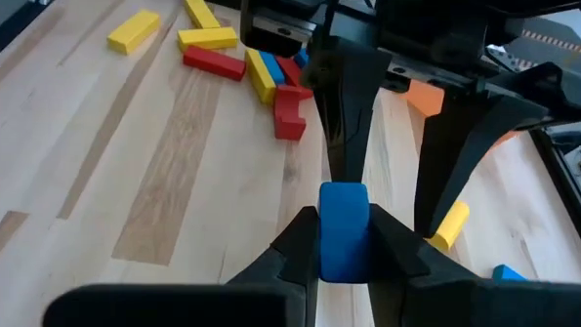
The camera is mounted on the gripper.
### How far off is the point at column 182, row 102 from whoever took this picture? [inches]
Its depth is about 14.6 inches.

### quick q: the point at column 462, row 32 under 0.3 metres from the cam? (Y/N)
Y.

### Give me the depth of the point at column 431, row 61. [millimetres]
Around 150 millimetres.

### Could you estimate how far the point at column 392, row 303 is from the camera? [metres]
About 0.071 metres.

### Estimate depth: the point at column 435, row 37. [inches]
It's 5.4 inches away.

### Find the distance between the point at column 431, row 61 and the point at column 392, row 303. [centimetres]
I'd say 12.2 centimetres.

